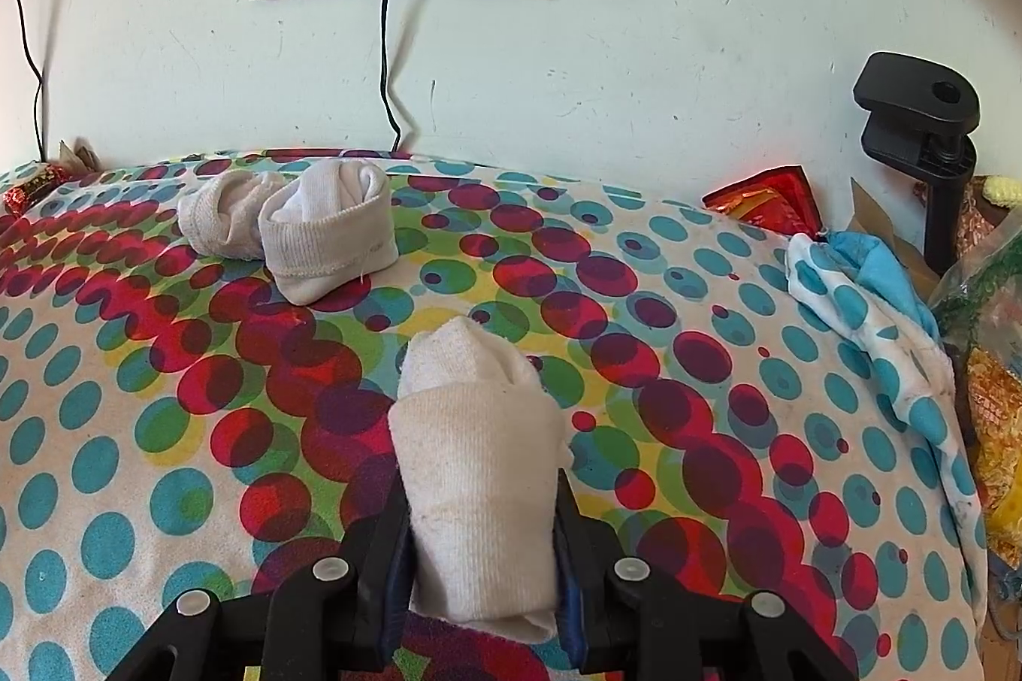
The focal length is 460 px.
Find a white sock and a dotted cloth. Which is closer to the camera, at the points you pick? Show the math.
White sock: pixel (476, 430), depth ≈ 9.2 cm
Dotted cloth: pixel (150, 430), depth ≈ 13.6 cm
Comparison: 9.2 < 13.6
Closer: white sock
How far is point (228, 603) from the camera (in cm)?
6.7
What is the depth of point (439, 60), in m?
0.226
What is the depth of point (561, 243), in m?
0.222
